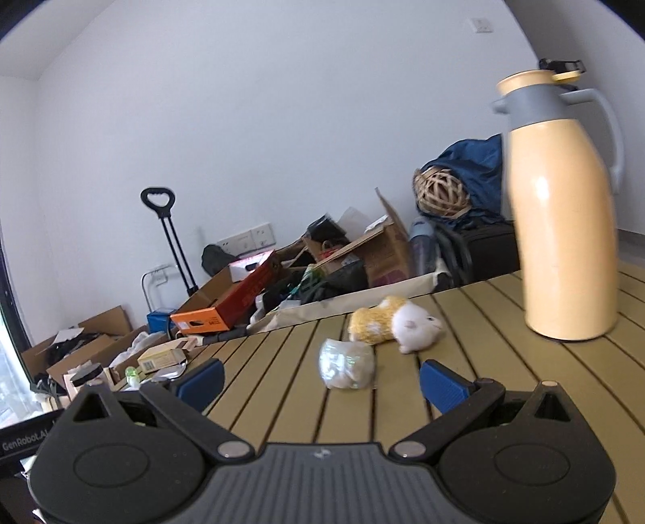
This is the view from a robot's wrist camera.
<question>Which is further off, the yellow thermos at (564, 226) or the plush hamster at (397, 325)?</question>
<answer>plush hamster</answer>
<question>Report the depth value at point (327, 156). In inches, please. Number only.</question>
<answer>42.7</answer>
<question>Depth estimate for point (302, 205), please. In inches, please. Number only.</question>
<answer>45.5</answer>
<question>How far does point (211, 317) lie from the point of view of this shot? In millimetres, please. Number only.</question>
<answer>746</answer>
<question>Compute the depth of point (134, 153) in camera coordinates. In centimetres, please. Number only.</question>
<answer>117.8</answer>
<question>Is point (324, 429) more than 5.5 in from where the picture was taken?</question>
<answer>Yep.</answer>
